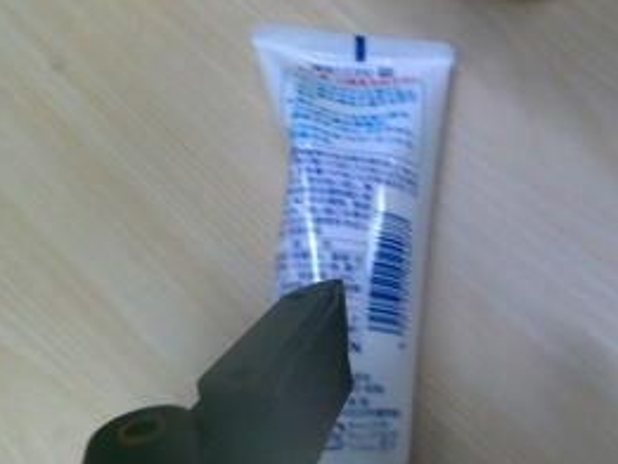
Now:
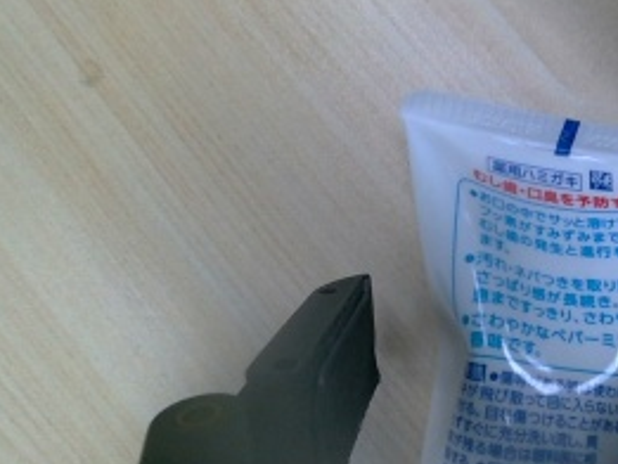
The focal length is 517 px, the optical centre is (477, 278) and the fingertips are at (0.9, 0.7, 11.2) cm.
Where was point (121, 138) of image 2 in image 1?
[79, 100]
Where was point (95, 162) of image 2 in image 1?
[61, 117]
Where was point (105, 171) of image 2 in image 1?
[68, 123]
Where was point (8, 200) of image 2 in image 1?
out of view
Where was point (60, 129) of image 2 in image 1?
[36, 100]
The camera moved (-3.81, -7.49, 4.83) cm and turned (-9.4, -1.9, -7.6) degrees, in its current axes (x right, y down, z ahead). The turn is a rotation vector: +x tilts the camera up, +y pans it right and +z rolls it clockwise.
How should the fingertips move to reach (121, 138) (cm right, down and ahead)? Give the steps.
Same point in image 1: (79, 100)
Lens distortion: small
Without the rotation = (79, 100) rotated by (9.4, 1.9, 7.6) degrees = (108, -50)
Parallax in y = -50 - 138 = -188 px
Pixels from centre = -50 - 278 = -328 px
Depth = (focal length * move down - pixels from centre * move ahead) / parallax = (517 * (-7.49) - (-328) * 4.83) / (-188) = (-3872.33 - (-1584.24)) / (-188) = -2288.09 / (-188) = 12.2 cm
Right of the camera = (x - centre x) * depth / focal length = (121 - 477) * 12.2 / 517 = -8.4 cm
Down from the camera = (y - centre y) * depth / focal length = (138 - 278) * 12.2 / 517 = -3.3 cm
From the fingertips = (right, down, depth) - fingertips = (-8.4, -3.3, 12.2) - (0.9, 0.7, 11.2) = (-9.3, -4.0, 1.0) cm
If I closed now, would that point be between the fingertips? no
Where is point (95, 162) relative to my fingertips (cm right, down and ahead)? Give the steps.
Same point in image 1: (61, 117)
Lens distortion: small
Without the rotation = (61, 117) rotated by (9.4, 1.9, 7.6) degrees = (90, -33)
Parallax in y = -33 - 162 = -195 px
Pixels from centre = -33 - 278 = -311 px
Depth = (focal length * move down - pixels from centre * move ahead) / parallax = (517 * (-7.49) - (-311) * 4.83) / (-195) = (-3872.33 - (-1502.13)) / (-195) = -2370.2 / (-195) = 12.2 cm
Right of the camera = (x - centre x) * depth / focal length = (95 - 477) * 12.2 / 517 = -9.0 cm
Down from the camera = (y - centre y) * depth / focal length = (162 - 278) * 12.2 / 517 = -2.7 cm
From the fingertips = (right, down, depth) - fingertips = (-9.0, -2.7, 12.2) - (0.9, 0.7, 11.2) = (-9.9, -3.4, 1.0) cm
If I closed now, would that point be between the fingertips? no
